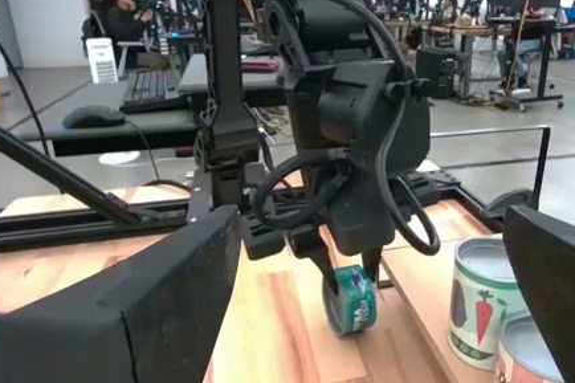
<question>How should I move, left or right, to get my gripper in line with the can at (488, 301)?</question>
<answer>right</answer>
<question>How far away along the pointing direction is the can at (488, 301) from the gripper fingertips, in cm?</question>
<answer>15.6 centimeters</answer>
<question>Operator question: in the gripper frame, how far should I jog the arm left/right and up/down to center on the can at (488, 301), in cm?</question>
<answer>right 9.8 centimeters; down 15.9 centimeters</answer>
